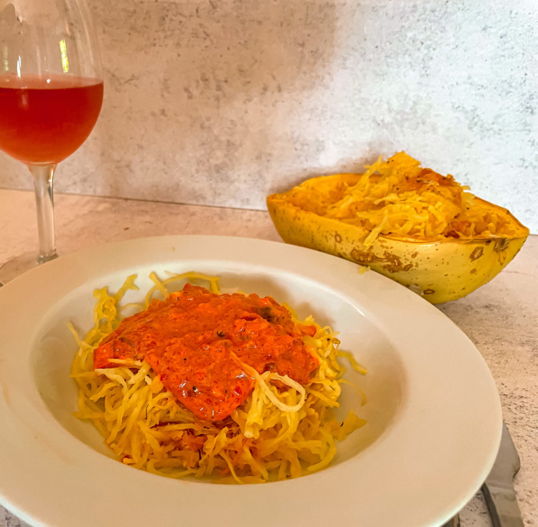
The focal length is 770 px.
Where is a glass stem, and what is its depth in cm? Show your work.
Pixel: (45, 210)
Edges: (42, 165), (47, 261)
Size in pixels = √((47 − 42)² + (261 − 165)²) = 96 px
Actual size ≈ 7.0 cm
Distance = focal length × actual size / size in pixels = 770 × 7.0 / 96 = 56.1 cm
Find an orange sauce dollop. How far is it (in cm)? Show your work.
Pixel: (211, 347)
Edges: (100, 344), (311, 352)
Size in pixels = √((311 − 100)² + (352 − 344)²) = 211 px
Actual size ≈ 12.5 cm
Distance = focal length × actual size / size in pixels = 770 × 12.5 / 211 = 45.6 cm
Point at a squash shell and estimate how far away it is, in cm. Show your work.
Pixel: (396, 251)
Edges: (271, 217), (499, 271)
Size in pixels = √((499 − 271)² + (271 − 217)²) = 234 px
Actual size ≈ 16.4 cm
Distance = focal length × actual size / size in pixels = 770 × 16.4 / 234 = 54.0 cm
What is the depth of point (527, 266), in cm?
65.9
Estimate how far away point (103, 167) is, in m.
0.73
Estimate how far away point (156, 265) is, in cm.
53.2
